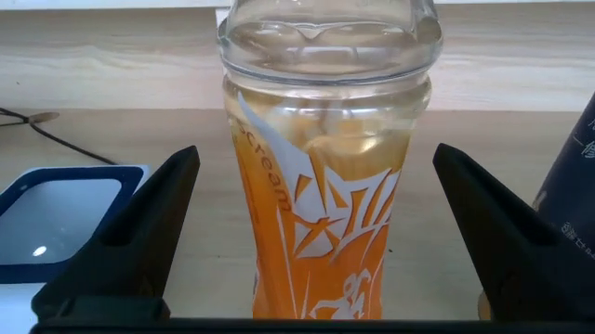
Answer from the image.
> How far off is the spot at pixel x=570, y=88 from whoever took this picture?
0.403 m
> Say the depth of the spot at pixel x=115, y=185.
0.205 m
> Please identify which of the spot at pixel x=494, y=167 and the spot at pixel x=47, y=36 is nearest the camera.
the spot at pixel x=494, y=167
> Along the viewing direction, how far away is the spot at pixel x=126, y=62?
0.424 m
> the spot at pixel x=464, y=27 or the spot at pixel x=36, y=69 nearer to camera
the spot at pixel x=464, y=27
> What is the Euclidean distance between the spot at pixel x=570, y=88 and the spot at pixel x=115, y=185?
0.543 m
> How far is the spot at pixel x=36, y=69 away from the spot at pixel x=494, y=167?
0.617 m
